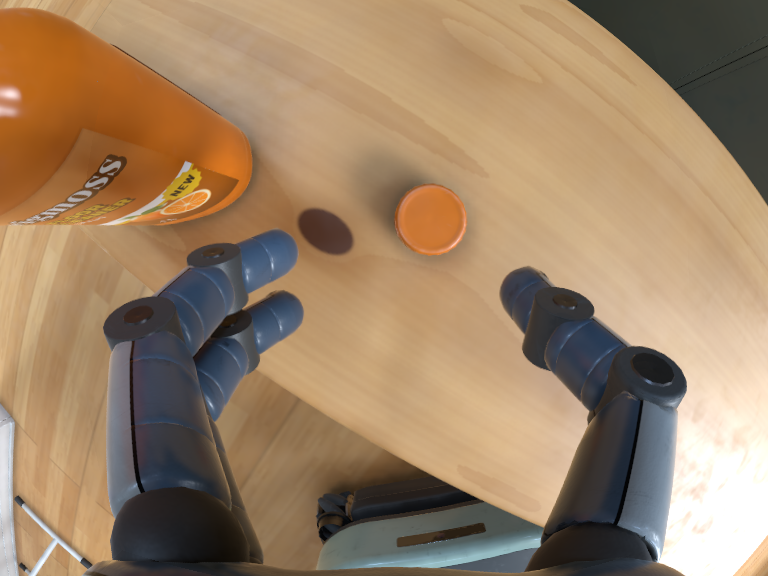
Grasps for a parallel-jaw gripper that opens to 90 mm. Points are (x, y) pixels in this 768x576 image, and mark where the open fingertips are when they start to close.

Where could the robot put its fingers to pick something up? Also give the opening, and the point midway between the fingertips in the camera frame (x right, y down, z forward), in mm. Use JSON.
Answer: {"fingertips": [[403, 173], [452, 267]], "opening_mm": 61, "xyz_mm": [25, -39, 219]}

